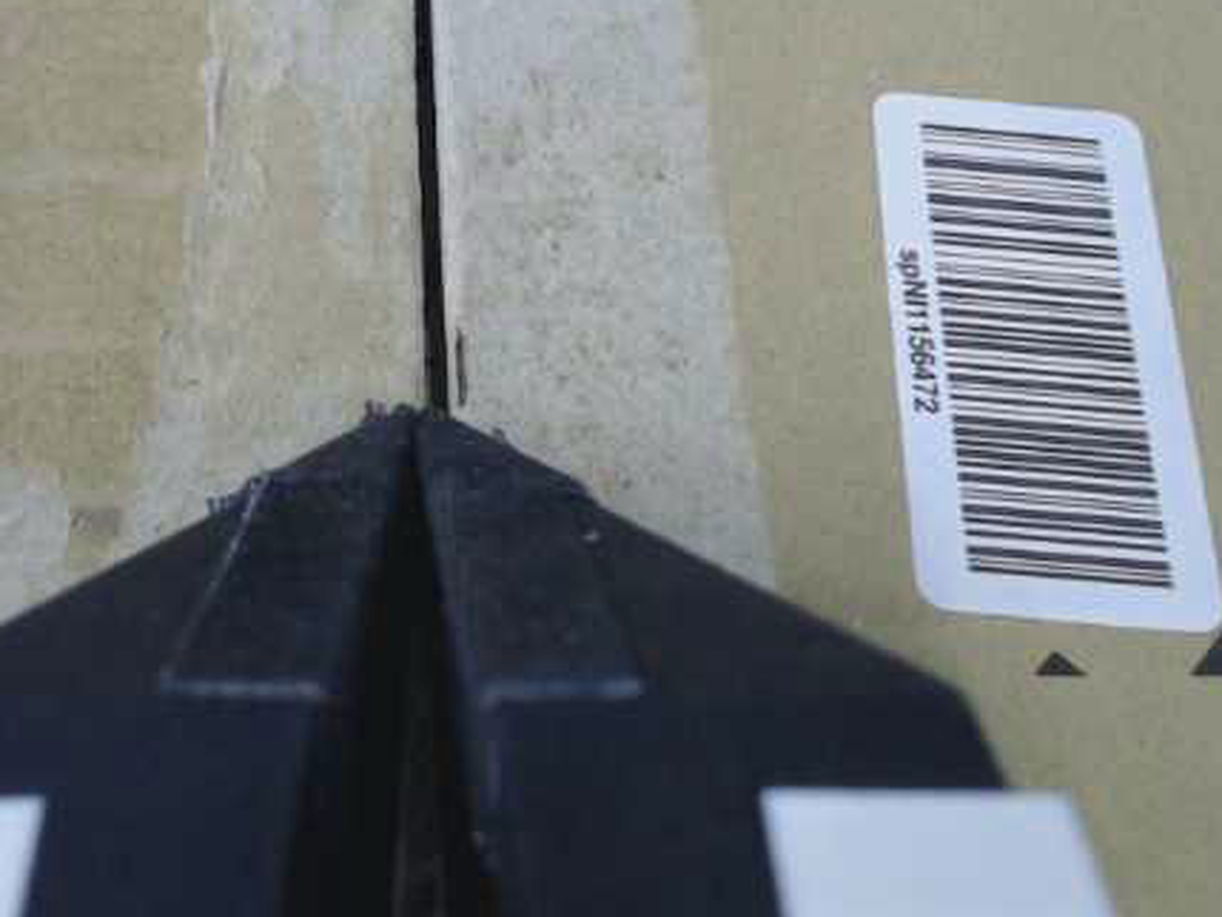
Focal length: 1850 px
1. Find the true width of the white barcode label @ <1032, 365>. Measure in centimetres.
2.9 centimetres
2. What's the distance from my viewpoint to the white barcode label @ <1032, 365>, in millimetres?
179 millimetres
